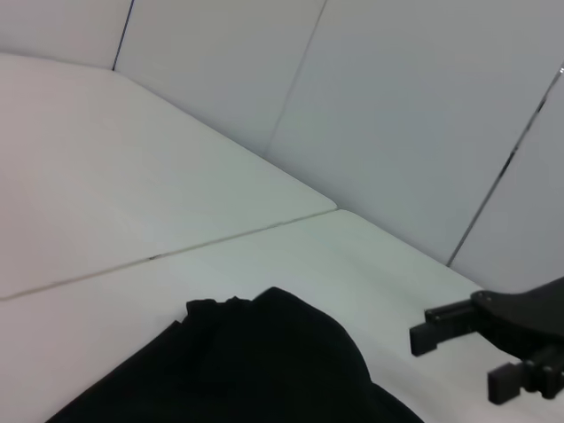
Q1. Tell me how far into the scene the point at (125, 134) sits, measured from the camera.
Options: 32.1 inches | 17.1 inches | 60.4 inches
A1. 32.1 inches

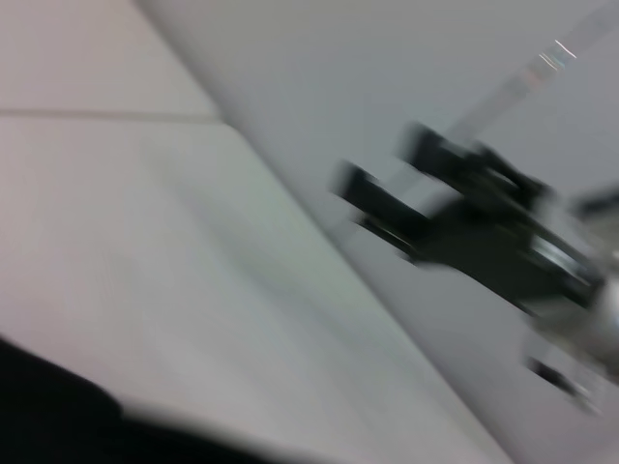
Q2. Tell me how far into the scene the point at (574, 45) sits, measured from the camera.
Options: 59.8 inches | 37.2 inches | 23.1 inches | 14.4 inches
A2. 23.1 inches

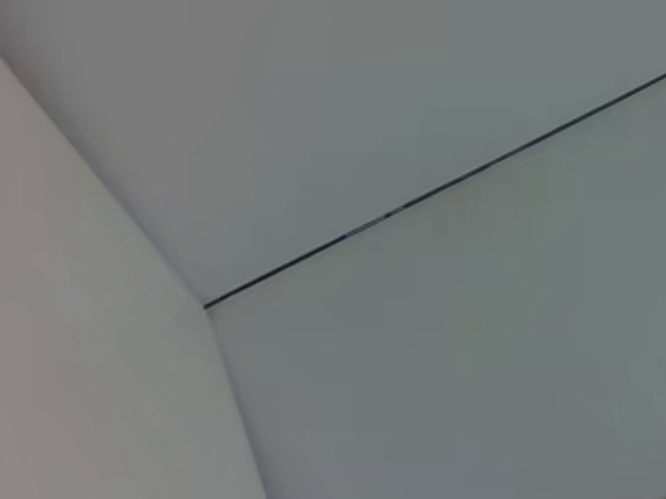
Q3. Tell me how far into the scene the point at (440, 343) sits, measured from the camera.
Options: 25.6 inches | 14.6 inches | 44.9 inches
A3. 44.9 inches

